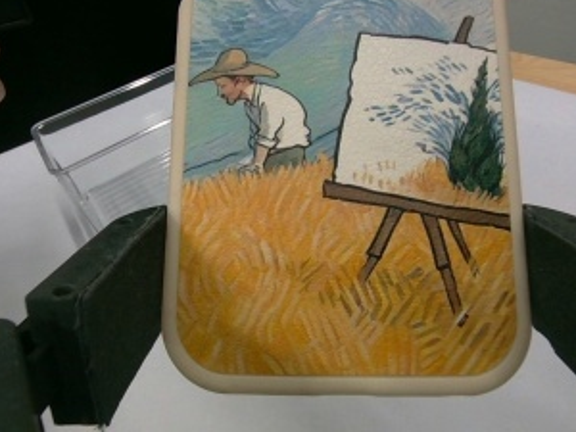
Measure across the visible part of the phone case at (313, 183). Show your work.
Actual size ≈ 7.0 cm
Opposite edges: (171, 183), (519, 183)
Size in pixels = 519 - 171 = 348 px
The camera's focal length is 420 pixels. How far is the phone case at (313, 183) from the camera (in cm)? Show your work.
Depth = focal length × actual size / size in pixels = 420 × 7.0 / 348 = 8.4 cm
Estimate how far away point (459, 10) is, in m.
0.090
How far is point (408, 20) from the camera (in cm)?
9.0
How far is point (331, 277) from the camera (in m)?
0.082
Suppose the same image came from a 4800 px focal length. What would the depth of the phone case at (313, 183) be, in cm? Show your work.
Depth = focal length × actual size / size in pixels = 4800 × 7.0 / 348 = 96.6 cm
